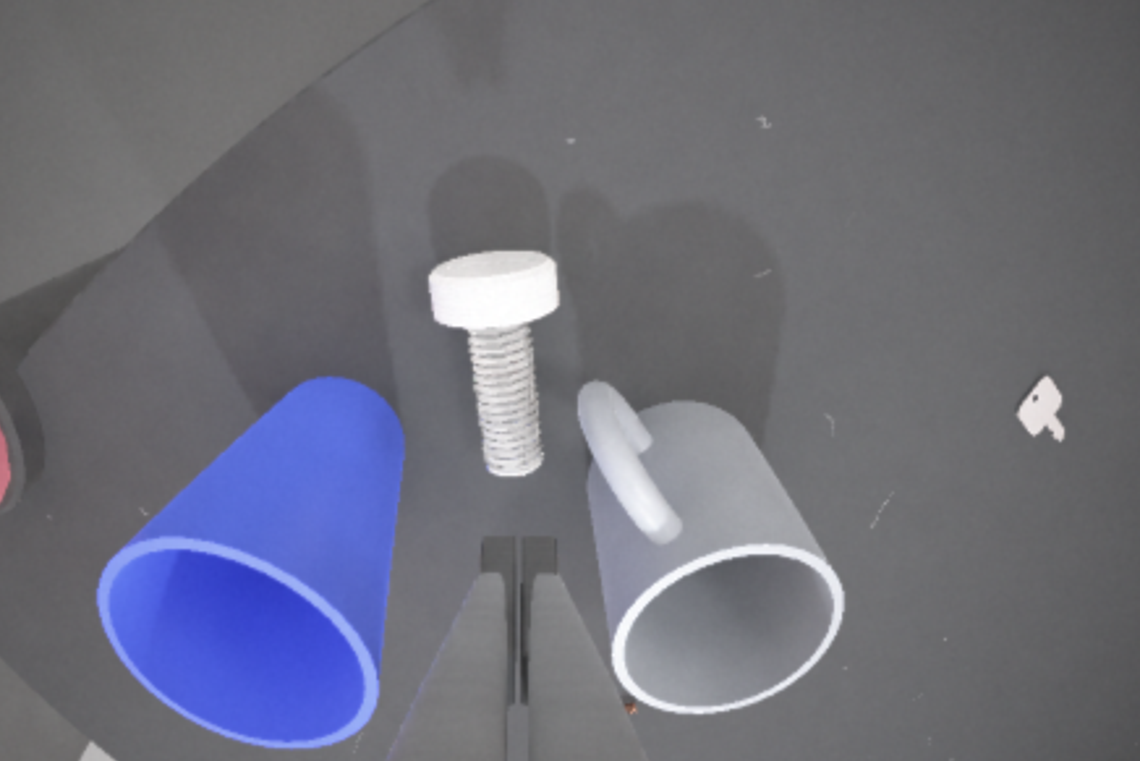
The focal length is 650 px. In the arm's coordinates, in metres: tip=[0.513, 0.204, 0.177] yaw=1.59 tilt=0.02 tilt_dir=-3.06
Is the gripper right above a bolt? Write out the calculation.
Bolt: pixel (500, 346)
Spot straight below the gripper: (520, 387)
Offset right in the image ~ -0.006 m
Offset up in the image ~ 0.014 m
Image right, in the arm's axes = (cos(yaw), sin(yaw)) = (cos(1.59), sin(1.59)) = (-0.019, 1.000)
Image up, in the arm's axes = (-sin(yaw), cos(yaw)) = (-1.000, -0.019)
Move = offset right * image right + offset up * image up = -0.006 * (-0.019, 1.000) + 0.014 * (-1.000, -0.019) = (-0.014, -0.006) m
Target = tip + move = (0.513, 0.204) + (-0.014, -0.006) = (0.499, 0.198) m
Length of the move = sqrt((-0.014)**2 + (-0.006)**2) = 0.015 m
Lined up (within 0.02 m)? 0.015 < 0.02, so yes
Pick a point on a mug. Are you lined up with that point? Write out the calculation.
Mug: pixel (722, 513)
Spot straight below the gripper: (520, 387)
Offset right in the image ~ 0.054 m
Offset up in the image ~ -0.017 m
Image right, in the arm's axes = (cos(yaw), sin(yaw)) = (cos(1.59), sin(1.59)) = (-0.019, 1.000)
Image up, in the arm's axes = (-sin(yaw), cos(yaw)) = (-1.000, -0.019)
Move = offset right * image right + offset up * image up = 0.054 * (-0.019, 1.000) + (-0.017) * (-1.000, -0.019) = (0.016, 0.054) m
Target = tip + move = (0.513, 0.204) + (0.016, 0.054) = (0.529, 0.258) m
Length of the move = sqrt(0.016**2 + 0.054**2) = 0.056 m
Lined up (within 0.02 m)? 0.056 >= 0.02, so no
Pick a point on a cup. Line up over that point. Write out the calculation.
Cup: pixel (294, 529)
Spot straight below the gripper: (520, 387)
Offset right in the image ~ -0.050 m
Offset up in the image ~ -0.003 m
Image right, in the arm's axes = (cos(yaw), sin(yaw)) = (cos(1.59), sin(1.59)) = (-0.019, 1.000)
Image up, in the arm's axes = (-sin(yaw), cos(yaw)) = (-1.000, -0.019)
Move = offset right * image right + offset up * image up = -0.050 * (-0.019, 1.000) + (-0.003) * (-1.000, -0.019) = (0.004, -0.050) m
Target = tip + move = (0.513, 0.204) + (0.004, -0.050) = (0.517, 0.154) m
Length of the move = sqrt(0.004**2 + (-0.050)**2) = 0.050 m
Lined up to begin with (within 0.02 m)? 0.050 >= 0.02, so no
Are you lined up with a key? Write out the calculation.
Key: pixel (1041, 409)
Spot straight below the gripper: (520, 387)
Offset right in the image ~ 0.237 m
Offset up in the image ~ -0.022 m
Image right, in the arm's axes = (cos(yaw), sin(yaw)) = (cos(1.59), sin(1.59)) = (-0.019, 1.000)
Image up, in the arm's axes = (-sin(yaw), cos(yaw)) = (-1.000, -0.019)
Move = offset right * image right + offset up * image up = 0.237 * (-0.019, 1.000) + (-0.022) * (-1.000, -0.019) = (0.017, 0.237) m
Target = tip + move = (0.513, 0.204) + (0.017, 0.237) = (0.530, 0.441) m
Length of the move = sqrt(0.017**2 + 0.237**2) = 0.238 m
Lined up (within 0.02 m)? 0.238 >= 0.02, so no
